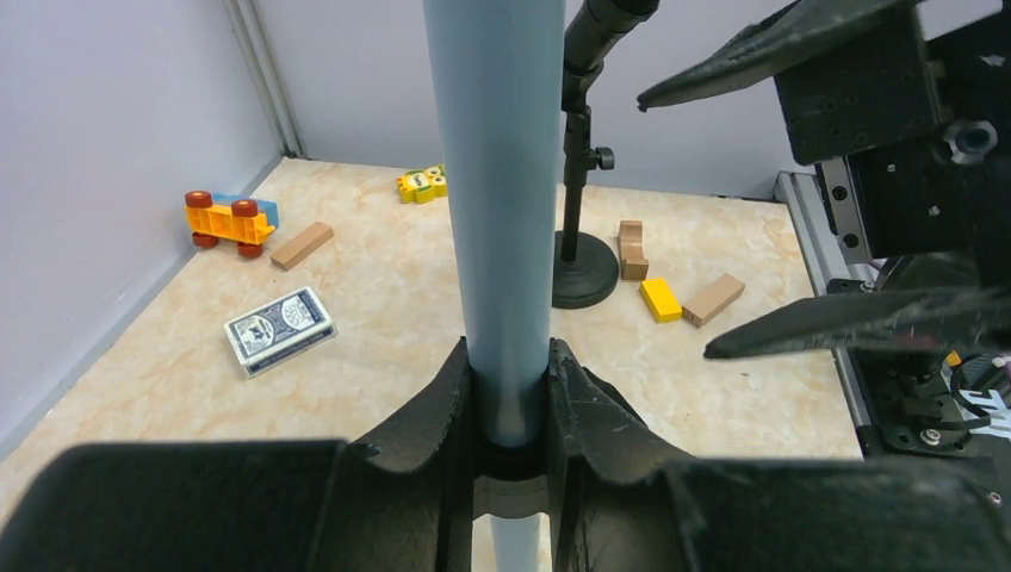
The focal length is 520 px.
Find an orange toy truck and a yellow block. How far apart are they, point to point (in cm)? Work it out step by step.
Orange toy truck: at (227, 218), depth ≈ 58.6 cm
Yellow block: at (659, 300), depth ≈ 53.1 cm
Offset in the image plane ≈ 48.8 cm
Depth offset = 58.6 - 53.1 = 5.5 cm
Straight-line distance = sqrt(offset in the image plane^2 + depth offset^2) = sqrt(48.8^2 + 5.5^2) = 49.1 cm
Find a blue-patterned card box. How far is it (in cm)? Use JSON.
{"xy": [278, 329], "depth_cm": 50.0}
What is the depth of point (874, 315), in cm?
16.3
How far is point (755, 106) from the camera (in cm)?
64.3
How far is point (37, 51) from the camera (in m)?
0.443
